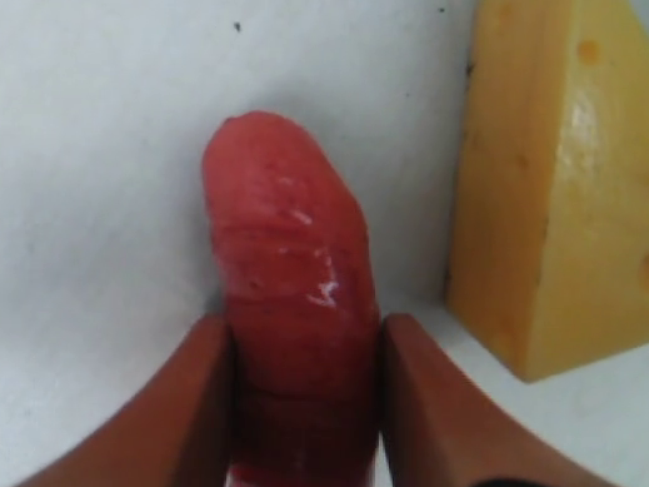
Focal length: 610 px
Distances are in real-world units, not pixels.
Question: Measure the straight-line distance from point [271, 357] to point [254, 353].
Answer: 0.004 m.

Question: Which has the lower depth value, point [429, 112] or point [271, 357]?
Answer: Point [271, 357].

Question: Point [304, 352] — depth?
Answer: 0.100 m.

